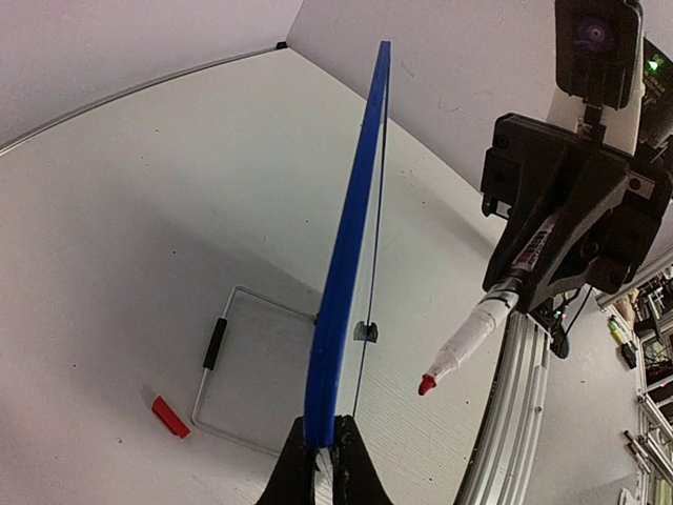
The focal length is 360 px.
> The surface at (305, 92) to the surface at (423, 142), how far? Round it. Don't use digits.
Thirty centimetres
> is the surface at (423, 142) more distant from the lens than the surface at (388, 273)
Yes
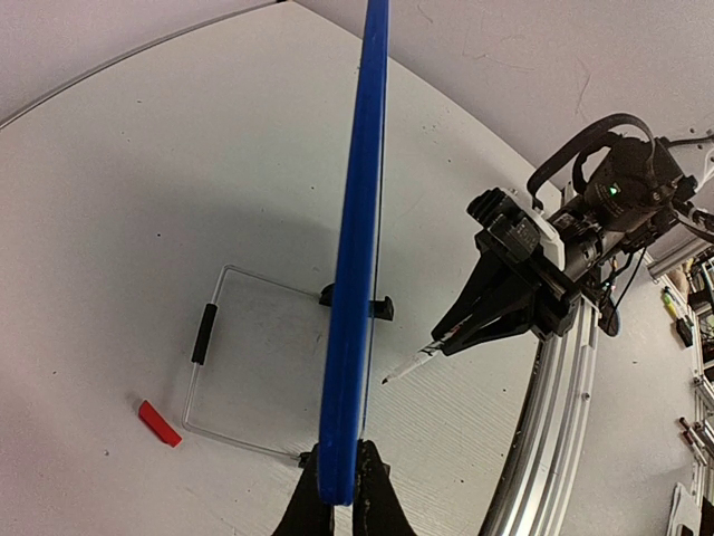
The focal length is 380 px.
> The surface at (56, 126) to the surface at (244, 429), how far? Round it. Don't use digits.
Forty-one centimetres
> is the surface at (518, 310) more distant from the lens than the surface at (331, 133)
No
